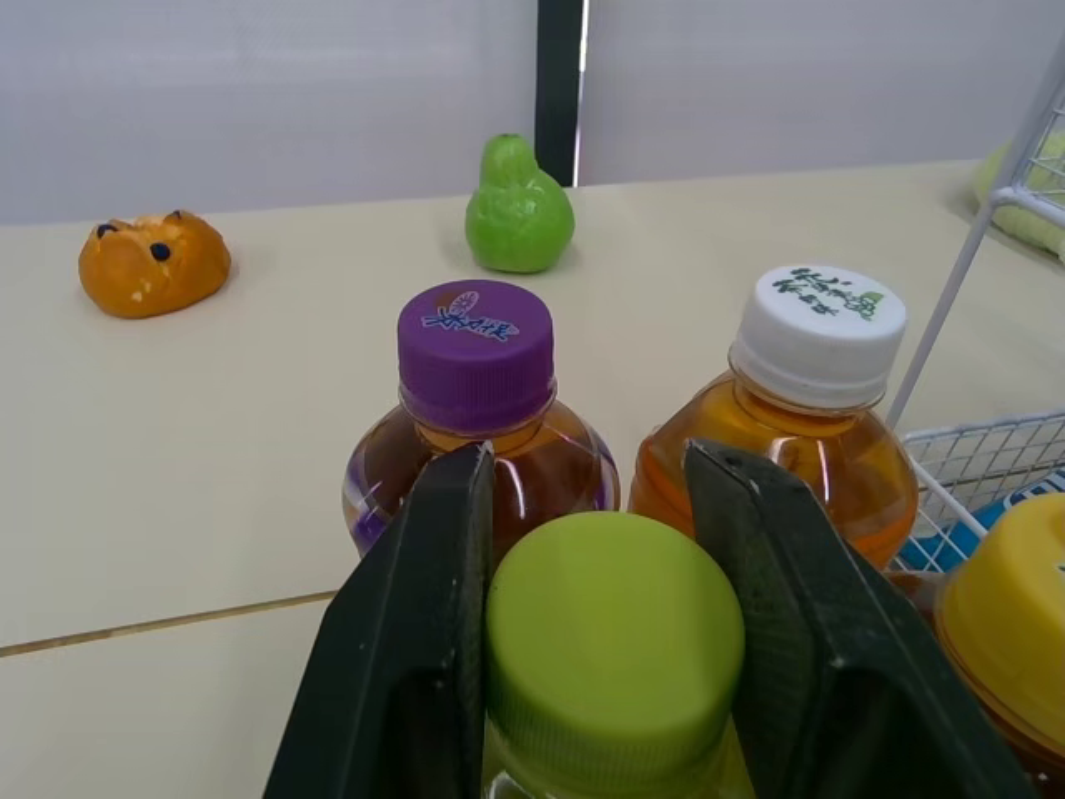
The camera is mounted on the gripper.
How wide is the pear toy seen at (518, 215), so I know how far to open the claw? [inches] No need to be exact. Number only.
3
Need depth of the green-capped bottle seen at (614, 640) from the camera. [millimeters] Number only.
71
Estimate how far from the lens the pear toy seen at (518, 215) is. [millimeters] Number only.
422
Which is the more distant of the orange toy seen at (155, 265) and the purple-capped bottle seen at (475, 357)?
orange toy
